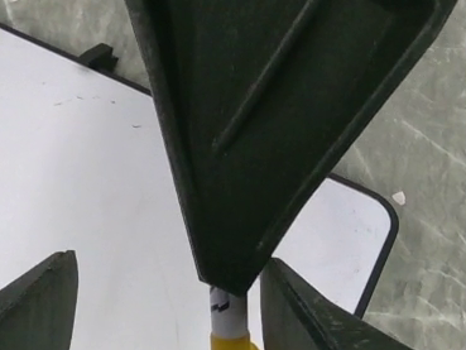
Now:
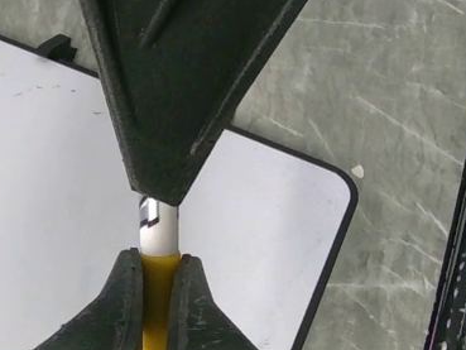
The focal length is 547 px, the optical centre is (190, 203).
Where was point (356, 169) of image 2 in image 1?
[397, 196]
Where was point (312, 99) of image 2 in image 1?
hidden
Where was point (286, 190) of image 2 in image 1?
[324, 215]
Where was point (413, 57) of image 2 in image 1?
[463, 82]
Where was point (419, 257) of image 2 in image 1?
[459, 290]
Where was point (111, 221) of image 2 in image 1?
[146, 240]
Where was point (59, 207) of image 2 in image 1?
[95, 223]
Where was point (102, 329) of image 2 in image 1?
on the gripper
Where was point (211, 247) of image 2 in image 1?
hidden
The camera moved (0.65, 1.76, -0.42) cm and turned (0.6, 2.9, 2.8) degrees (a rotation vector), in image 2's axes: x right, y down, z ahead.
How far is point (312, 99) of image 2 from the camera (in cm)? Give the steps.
Same point in image 1: hidden, so can't triangulate
Depth ~ 42.8 cm
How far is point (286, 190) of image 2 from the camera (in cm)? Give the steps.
Same point in image 1: (324, 215)
Lens distortion: small
Without the rotation = (324, 215) rotated by (-0.6, -2.9, -2.8) degrees = (296, 215)
Shift in y = 215 - 190 = 25 px
Pixels from centre = 215 - 203 = 12 px
Depth = (focal length * move down - pixels from centre * move ahead) / shift = (547 * 1.76 - 12 * (-0.42)) / 25 = (962.72 - (-5.04)) / 25 = 967.76 / 25 = 38.7 cm
